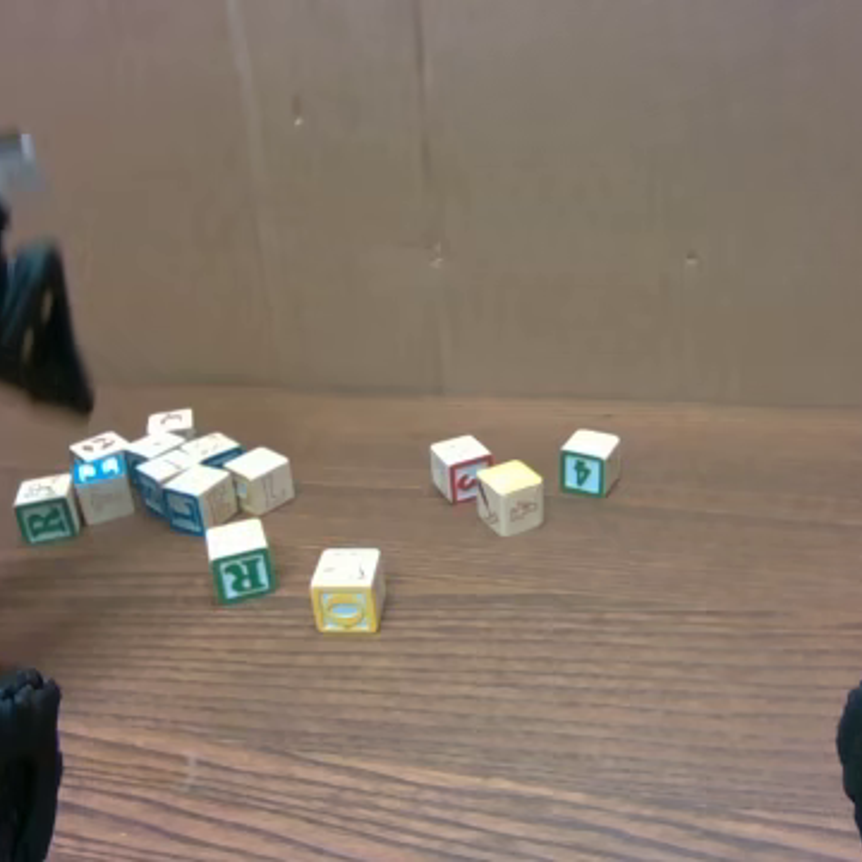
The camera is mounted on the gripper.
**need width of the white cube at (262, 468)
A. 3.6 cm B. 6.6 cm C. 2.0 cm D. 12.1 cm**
A. 3.6 cm

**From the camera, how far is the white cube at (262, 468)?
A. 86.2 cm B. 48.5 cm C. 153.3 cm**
B. 48.5 cm

